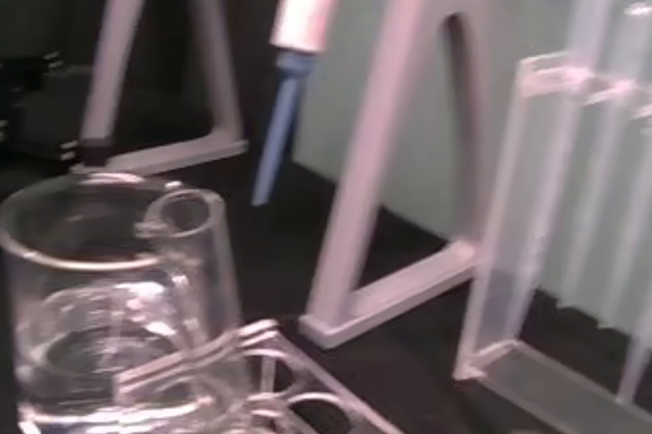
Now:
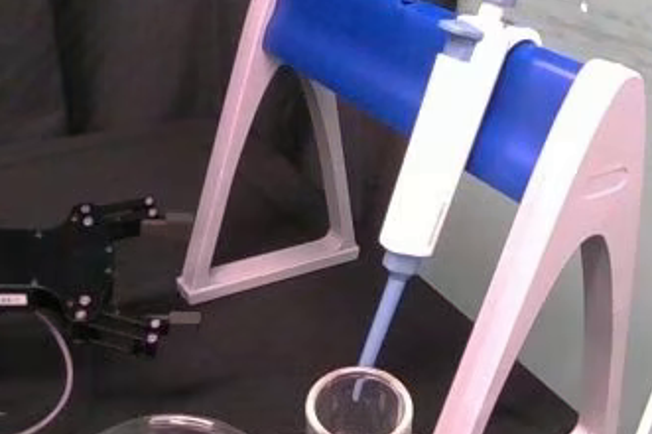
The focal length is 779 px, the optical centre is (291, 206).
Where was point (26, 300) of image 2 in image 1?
out of view
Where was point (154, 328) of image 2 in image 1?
[67, 149]
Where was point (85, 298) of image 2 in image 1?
[0, 122]
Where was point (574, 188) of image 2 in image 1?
out of view
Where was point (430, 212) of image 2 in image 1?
[318, 6]
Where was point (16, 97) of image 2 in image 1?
out of view
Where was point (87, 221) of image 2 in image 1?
out of view
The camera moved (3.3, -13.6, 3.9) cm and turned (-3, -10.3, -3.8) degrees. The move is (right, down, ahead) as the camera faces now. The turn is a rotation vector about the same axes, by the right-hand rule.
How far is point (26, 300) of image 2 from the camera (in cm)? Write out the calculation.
In image 1: out of view, so can't triangulate
Estimated depth ≈ 45.4 cm
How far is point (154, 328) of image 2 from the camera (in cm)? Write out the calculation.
In image 1: (67, 149)
Lens distortion: small
Corrected for the turn = (67, 149) rotated by (3, 10.3, 3.8) degrees = (217, 101)
Disparity in y = 101 - 328 = -227 px
Pixels from centre = 101 - 206 = -105 px
Depth = (focal length · move down - pixels from centre · move ahead) / disparity = (779 · (-13.6) - (-105) · 3.9) / (-227) = (-10594.4 - (-409.5)) / (-227) = -10184.9 / (-227) = 44.9 cm
